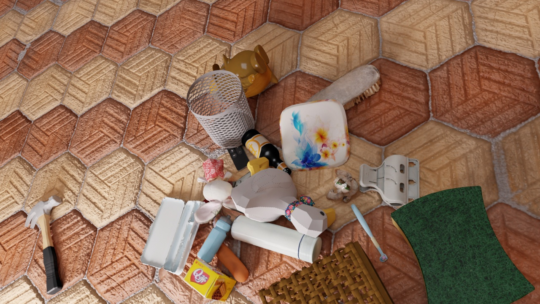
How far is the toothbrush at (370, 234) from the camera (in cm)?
92.9
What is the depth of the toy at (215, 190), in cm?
107.3
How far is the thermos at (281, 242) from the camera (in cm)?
97.6
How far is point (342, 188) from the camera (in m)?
0.92
